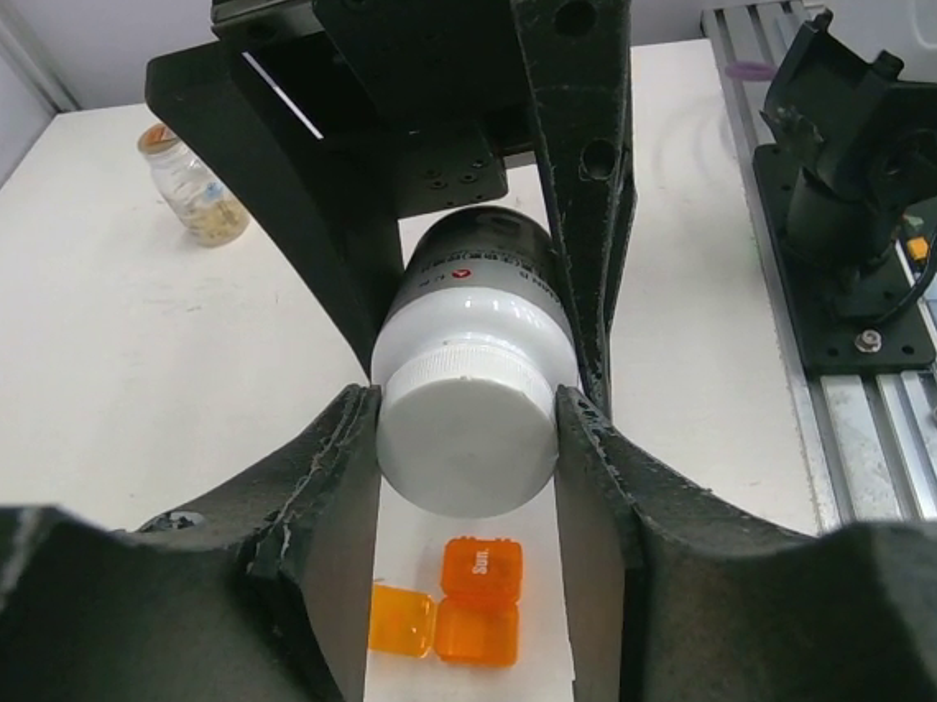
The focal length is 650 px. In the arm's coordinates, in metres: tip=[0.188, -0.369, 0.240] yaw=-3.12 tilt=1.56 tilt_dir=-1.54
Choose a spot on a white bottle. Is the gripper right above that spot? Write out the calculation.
White bottle: pixel (472, 359)
Where the gripper would land: (471, 403)
Gap right in the image ≈ 0.005 m
Gap up in the image ≈ -0.003 m
Image right, in the arm's axes = (cos(yaw), sin(yaw)) = (cos(-3.12), sin(-3.12)) = (-1.000, -0.022)
Image up, in the arm's axes = (-sin(yaw), cos(yaw)) = (0.022, -1.000)
Move = gap right · image right + gap up · image up = 0.005 · (-1.000, -0.022) + (-0.003) · (0.022, -1.000) = (-0.005, 0.003) m
New position = tip + move = (0.188, -0.369) + (-0.005, 0.003) = (0.183, -0.366) m
Distance to move = √((-0.005)² + 0.003²) = 0.006 m
Lined up (within 0.02 m)? 0.006 < 0.02, so yes
